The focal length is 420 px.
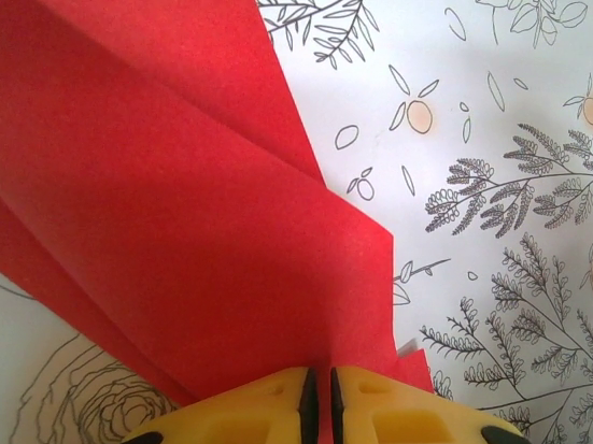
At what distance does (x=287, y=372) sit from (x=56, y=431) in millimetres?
42

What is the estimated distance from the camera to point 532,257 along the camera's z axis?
135 millimetres

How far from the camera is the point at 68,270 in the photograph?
7.3 centimetres

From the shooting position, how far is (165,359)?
80 mm

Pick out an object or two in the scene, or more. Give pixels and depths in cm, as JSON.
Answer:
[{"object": "desk", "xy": [504, 101], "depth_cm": 13.2}, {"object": "paper", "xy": [181, 187], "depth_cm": 7.9}]

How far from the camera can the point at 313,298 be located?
0.091m

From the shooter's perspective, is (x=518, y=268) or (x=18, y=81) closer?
(x=18, y=81)

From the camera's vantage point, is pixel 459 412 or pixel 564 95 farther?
pixel 564 95

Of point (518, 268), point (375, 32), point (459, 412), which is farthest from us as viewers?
point (518, 268)

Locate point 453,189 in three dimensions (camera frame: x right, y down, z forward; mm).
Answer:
(46, -9, 120)

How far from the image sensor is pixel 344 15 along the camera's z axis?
0.347 feet

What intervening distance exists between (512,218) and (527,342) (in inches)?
1.60

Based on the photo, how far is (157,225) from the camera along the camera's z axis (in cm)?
7.7

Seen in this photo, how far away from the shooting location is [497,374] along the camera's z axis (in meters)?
0.124

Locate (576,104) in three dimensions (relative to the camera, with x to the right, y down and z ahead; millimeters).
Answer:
(104, -44, 151)

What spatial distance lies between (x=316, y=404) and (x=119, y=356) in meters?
0.040

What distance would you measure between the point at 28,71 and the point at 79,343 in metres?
0.047

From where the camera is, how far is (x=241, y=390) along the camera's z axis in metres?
0.077
